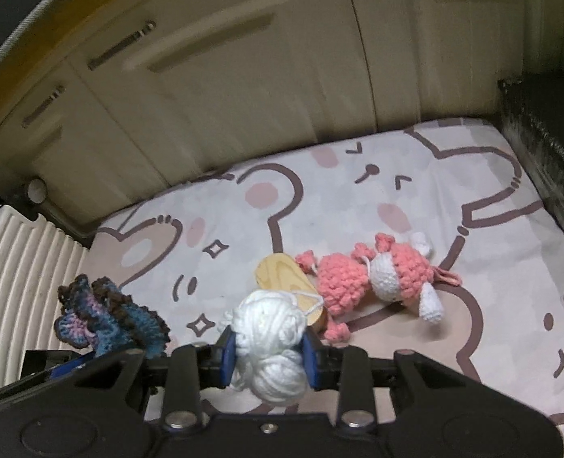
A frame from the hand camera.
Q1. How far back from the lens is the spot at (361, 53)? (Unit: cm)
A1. The depth is 32.1 cm.

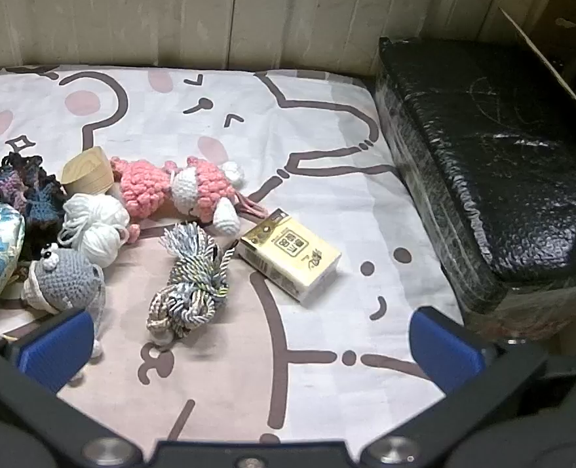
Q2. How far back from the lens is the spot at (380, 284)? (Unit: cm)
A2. The depth is 44.9 cm.

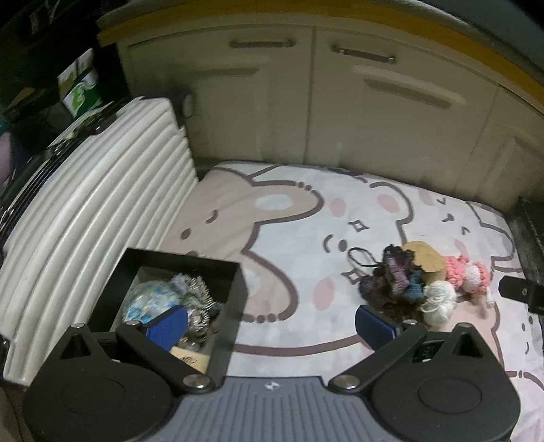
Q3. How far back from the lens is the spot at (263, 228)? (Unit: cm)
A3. The depth is 41.1 cm.

